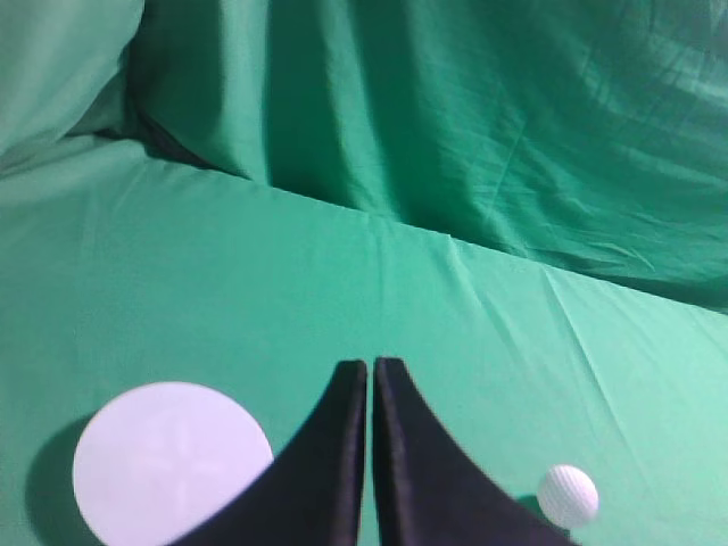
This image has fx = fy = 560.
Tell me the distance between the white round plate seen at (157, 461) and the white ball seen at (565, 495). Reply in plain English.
Between the white round plate seen at (157, 461) and the white ball seen at (565, 495), the distance is 26.4 cm.
